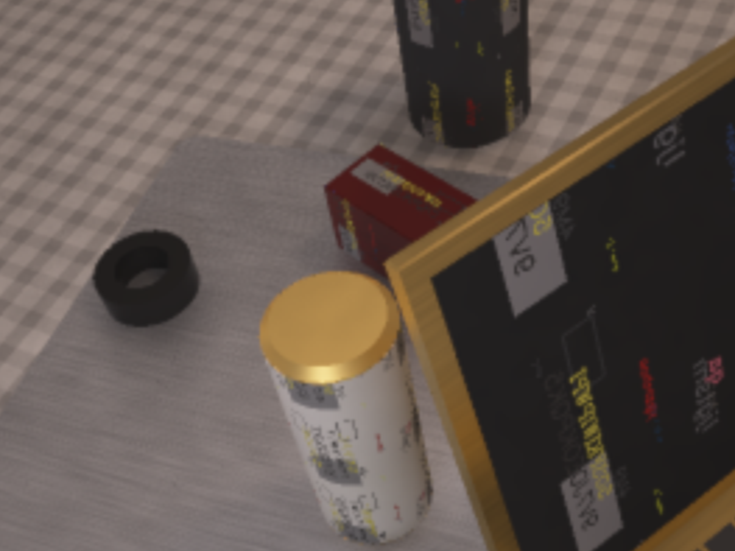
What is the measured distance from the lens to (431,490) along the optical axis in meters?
0.464

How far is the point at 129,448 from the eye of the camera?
0.514 m

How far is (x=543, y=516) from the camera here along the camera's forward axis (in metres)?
0.377

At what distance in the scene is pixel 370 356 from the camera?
1.194 ft

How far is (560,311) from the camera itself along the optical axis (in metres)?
0.341

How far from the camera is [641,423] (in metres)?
0.388

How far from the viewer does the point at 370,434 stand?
0.390 meters

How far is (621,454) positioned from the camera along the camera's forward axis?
388mm

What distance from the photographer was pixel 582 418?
0.368 meters
